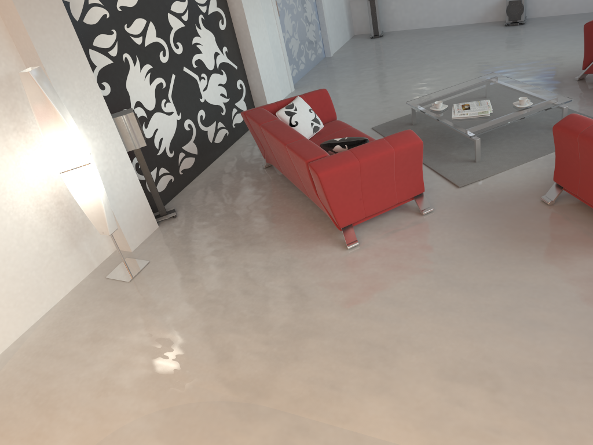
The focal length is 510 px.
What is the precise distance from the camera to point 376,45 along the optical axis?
854cm

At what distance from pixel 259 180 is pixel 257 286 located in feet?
5.67

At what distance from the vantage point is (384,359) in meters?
3.07

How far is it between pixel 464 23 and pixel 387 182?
5720mm

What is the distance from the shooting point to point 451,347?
3.04 metres

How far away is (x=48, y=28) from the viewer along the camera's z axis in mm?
3788

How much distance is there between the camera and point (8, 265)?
3.87m

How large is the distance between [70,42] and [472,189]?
11.3ft

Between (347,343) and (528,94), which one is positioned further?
(528,94)

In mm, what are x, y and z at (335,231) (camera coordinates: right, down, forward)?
(322, 75, 4292)

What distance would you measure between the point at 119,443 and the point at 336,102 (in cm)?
498

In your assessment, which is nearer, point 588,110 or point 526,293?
point 526,293

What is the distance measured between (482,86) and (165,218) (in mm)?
3572

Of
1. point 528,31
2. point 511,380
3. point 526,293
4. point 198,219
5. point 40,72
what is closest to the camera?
point 511,380

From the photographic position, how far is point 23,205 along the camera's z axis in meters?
3.94

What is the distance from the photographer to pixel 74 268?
4.40 m

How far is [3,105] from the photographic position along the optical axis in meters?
3.74

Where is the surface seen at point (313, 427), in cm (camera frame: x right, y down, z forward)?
(9, 111, 279)

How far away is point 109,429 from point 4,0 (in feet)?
9.70

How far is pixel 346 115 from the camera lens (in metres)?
6.33

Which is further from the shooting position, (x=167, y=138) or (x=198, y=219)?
(x=167, y=138)

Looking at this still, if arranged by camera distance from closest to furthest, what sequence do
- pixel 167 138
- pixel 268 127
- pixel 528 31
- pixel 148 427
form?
1. pixel 148 427
2. pixel 268 127
3. pixel 167 138
4. pixel 528 31

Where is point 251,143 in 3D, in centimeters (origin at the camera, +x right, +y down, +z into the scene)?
(-54, -95, 619)
